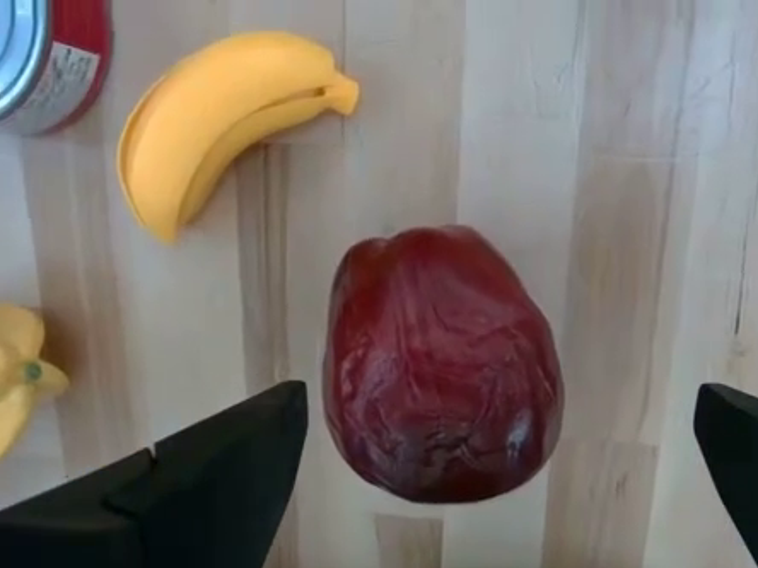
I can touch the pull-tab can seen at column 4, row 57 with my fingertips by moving 6.2 inches to the left, 2.8 inches up and 4.1 inches forward.
